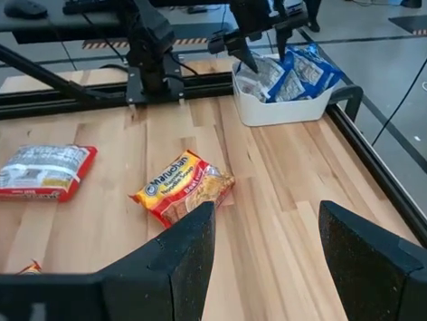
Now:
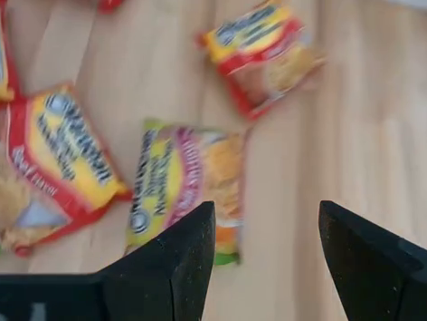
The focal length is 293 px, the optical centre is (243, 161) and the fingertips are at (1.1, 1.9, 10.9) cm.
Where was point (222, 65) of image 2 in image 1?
[154, 210]
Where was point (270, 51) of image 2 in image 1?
[188, 188]
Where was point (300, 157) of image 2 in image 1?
[233, 257]
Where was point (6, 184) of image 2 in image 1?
out of view
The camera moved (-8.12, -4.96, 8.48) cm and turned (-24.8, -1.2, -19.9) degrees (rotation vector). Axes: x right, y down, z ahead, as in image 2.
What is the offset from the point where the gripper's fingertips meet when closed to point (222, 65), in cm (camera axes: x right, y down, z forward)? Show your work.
Match in image 1: (154, 210)
Lens distortion: small
Without the rotation = (154, 210) rotated by (24.8, 1.2, 19.9) degrees = (168, 49)
Disparity in x = 168 - 222 = -54 px
Pixels from centre = 168 - 243 = -75 px
Depth = (focal length × move right - pixels from centre × move ahead) / disparity = (293 × (-8.12) - (-75) × 8.48) / (-54) = (-2379.16 - (-636)) / (-54) = -1743.16 / (-54) = 32.3 cm
Right of the camera = (x - centre x) × depth / focal length = (222 - 243) × 32.3 / 293 = -2.3 cm
Down from the camera = (y - centre y) × depth / focal length = (65 - 161) × 32.3 / 293 = -10.6 cm
Offset = (right, down, depth) - fingertips = (-2.3, -10.6, 32.3) - (1.1, 1.9, 10.9) = (-3.4, -12.5, 21.4) cm
Would closing now pinch that exact spot? no
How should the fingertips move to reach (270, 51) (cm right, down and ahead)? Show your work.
Match in image 1: (188, 188)
Lens distortion: small
Without the rotation = (188, 188) rotated by (24.8, 1.2, 19.9) degrees = (208, 38)
Disparity in x = 208 - 270 = -62 px
Pixels from centre = 208 - 243 = -35 px
Depth = (focal length × move right - pixels from centre × move ahead) / disparity = (293 × (-8.12) - (-35) × 8.48) / (-62) = (-2379.16 - (-296.8)) / (-62) = -2082.36 / (-62) = 33.6 cm
Right of the camera ≈ 3.2 cm
Down from the camera ≈ -12.7 cm
Offset = (right, down, depth) - fingertips = (3.2, -12.7, 33.6) - (1.1, 1.9, 10.9) = (2.1, -14.6, 22.7) cm
Would closing now pinch that exact spot? no
